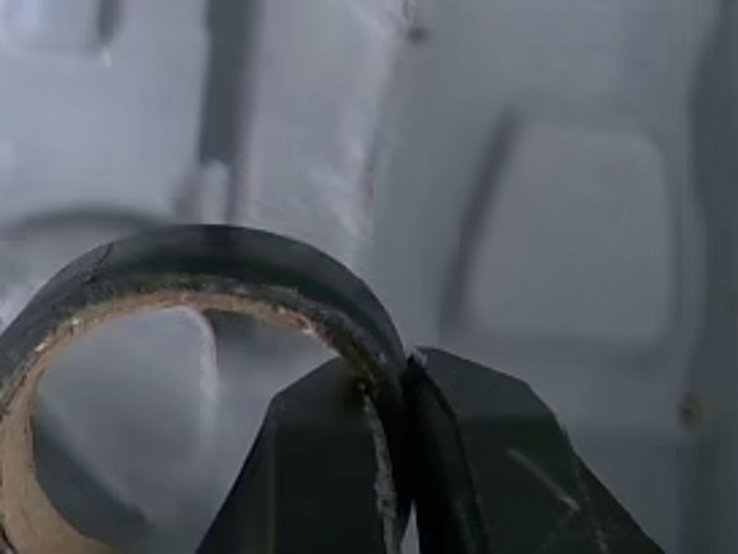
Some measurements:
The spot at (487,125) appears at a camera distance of 130 mm.
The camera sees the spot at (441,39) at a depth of 129 mm.
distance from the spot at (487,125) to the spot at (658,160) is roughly 22 mm
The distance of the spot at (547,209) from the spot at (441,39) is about 24 mm.
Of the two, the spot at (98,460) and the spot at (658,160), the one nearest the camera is the spot at (98,460).
